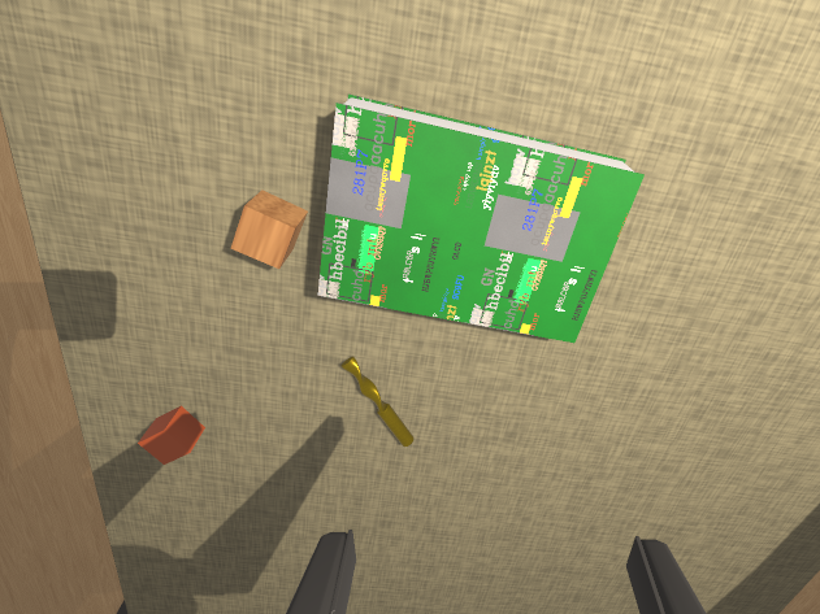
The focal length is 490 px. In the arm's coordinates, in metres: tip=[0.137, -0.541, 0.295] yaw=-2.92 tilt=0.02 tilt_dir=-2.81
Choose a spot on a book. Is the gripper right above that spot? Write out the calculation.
Book: at (468, 220)
Going straight down, the gripper lands at: (468, 228)
Error right in the picture ≈ -0.001 m
Error up in the picture ≈ 0.006 m
Picture right, in the arm's axes = (cos(yaw), sin(yaw)) = (cos(-2.92), sin(-2.92)) = (-0.976, -0.220)
Picture up, in the arm's axes = (-sin(yaw), cos(yaw)) = (0.220, -0.976)
Move = error right * picture right + error up * picture up = -0.001 * (-0.976, -0.220) + 0.006 * (0.220, -0.976) = (0.002, -0.006) m
Target = tip + move = (0.137, -0.541) + (0.002, -0.006) = (0.139, -0.547) m
Length of the move = sqrt(0.002^2 + (-0.006)^2) = 0.006 m
Lined up (within 0.02 m)? 0.006 < 0.02, so yes
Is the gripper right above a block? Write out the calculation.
Block: at (172, 435)
Going straight down, the gripper lands at: (468, 228)
Error right in the picture ≈ -0.226 m
Error up in the picture ≈ -0.179 m
Picture right, in the arm's axes = (cos(yaw), sin(yaw)) = (cos(-2.92), sin(-2.92)) = (-0.976, -0.220)
Picture up, in the arm's axes = (-sin(yaw), cos(yaw)) = (0.220, -0.976)
Move = error right * picture right + error up * picture up = -0.226 * (-0.976, -0.220) + (-0.179) * (0.220, -0.976) = (0.181, 0.224) m
Target = tip + move = (0.137, -0.541) + (0.181, 0.224) = (0.318, -0.317) m
Length of the move = sqrt(0.181^2 + 0.224^2) = 0.288 m
Lined up (within 0.02 m)? 0.288 >= 0.02, so no
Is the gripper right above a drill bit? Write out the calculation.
Drill bit: at (382, 406)
Going straight down, the gripper lands at: (468, 228)
Error right in the picture ≈ -0.063 m
Error up in the picture ≈ -0.163 m
Picture right, in the arm's axes = (cos(yaw), sin(yaw)) = (cos(-2.92), sin(-2.92)) = (-0.976, -0.220)
Picture up, in the arm's axes = (-sin(yaw), cos(yaw)) = (0.220, -0.976)
Move = error right * picture right + error up * picture up = -0.063 * (-0.976, -0.220) + (-0.163) * (0.220, -0.976) = (0.026, 0.173) m
Target = tip + move = (0.137, -0.541) + (0.026, 0.173) = (0.163, -0.368) m
Length of the move = sqrt(0.026^2 + 0.173^2) = 0.175 m
Lined up (within 0.02 m)? 0.175 >= 0.02, so no
